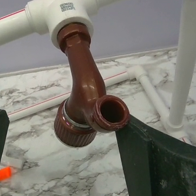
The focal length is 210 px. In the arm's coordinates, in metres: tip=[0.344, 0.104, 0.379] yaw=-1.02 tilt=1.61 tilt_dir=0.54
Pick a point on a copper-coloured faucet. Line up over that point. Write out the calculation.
Copper-coloured faucet: pixel (83, 85)
Going straight down, the gripper lands at: (63, 122)
Error right in the image ≈ 0.021 m
Error up in the image ≈ 0.008 m
Image right, in the arm's axes = (cos(yaw), sin(yaw)) = (cos(-1.02), sin(-1.02)) = (0.523, -0.852)
Image up, in the arm's axes = (-sin(yaw), cos(yaw)) = (0.852, 0.523)
Move = error right * image right + error up * image up = 0.021 * (0.523, -0.852) + 0.008 * (0.852, 0.523) = (0.018, -0.014) m
New position = tip + move = (0.344, 0.104) + (0.018, -0.014) = (0.362, 0.090) m
Distance to move = sqrt(0.018^2 + (-0.014)^2) = 0.023 m
Lined up before the move (within 0.02 m)? 0.023 >= 0.02, so no
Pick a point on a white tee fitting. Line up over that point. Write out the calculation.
White tee fitting: pixel (65, 8)
Going straight down, the gripper lands at: (63, 122)
Error right in the image ≈ 0.015 m
Error up in the image ≈ 0.078 m
Image right, in the arm's axes = (cos(yaw), sin(yaw)) = (cos(-1.02), sin(-1.02)) = (0.523, -0.852)
Image up, in the arm's axes = (-sin(yaw), cos(yaw)) = (0.852, 0.523)
Move = error right * image right + error up * image up = 0.015 * (0.523, -0.852) + 0.078 * (0.852, 0.523) = (0.074, 0.028) m
New position = tip + move = (0.344, 0.104) + (0.074, 0.028) = (0.418, 0.132) m
Distance to move = sqrt(0.074^2 + 0.028^2) = 0.079 m
Lined up before the move (within 0.02 m)? 0.079 >= 0.02, so no
